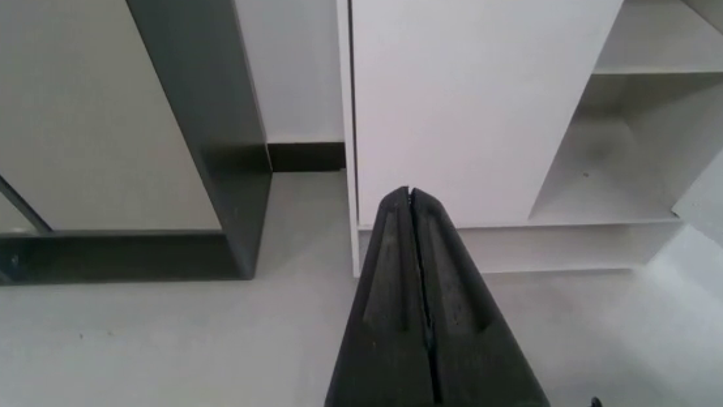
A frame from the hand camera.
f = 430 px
What depth would a depth sensor at the camera report for the spot at pixel column 141, row 71, in inches? Reply in plain English. The distance from the camera to the spot at pixel column 141, row 71 is 14.9 in.
Which one's nearer, the spot at pixel column 416, row 24 or the spot at pixel column 279, row 142? Reply in plain English. Between the spot at pixel column 416, row 24 and the spot at pixel column 279, row 142, the one more in the foreground is the spot at pixel column 416, row 24.
Is the spot at pixel column 679, row 341 nearer to the camera than the spot at pixel column 611, row 94, or the other way round? Reply in plain English. Checking the spot at pixel column 611, row 94 against the spot at pixel column 679, row 341, the one with less depth is the spot at pixel column 679, row 341.
If I drew a straight line from the spot at pixel column 611, row 94 to the spot at pixel column 141, row 71, how long would it be, in inches? Reply in plain English. A string stretched from the spot at pixel column 611, row 94 to the spot at pixel column 141, row 71 would measure 25.3 in.
Where along the depth axis is the spot at pixel column 658, row 230, counting from the camera, in inches? Reply in plain English. In this image, the depth of the spot at pixel column 658, row 230 is roughly 22.7 in.
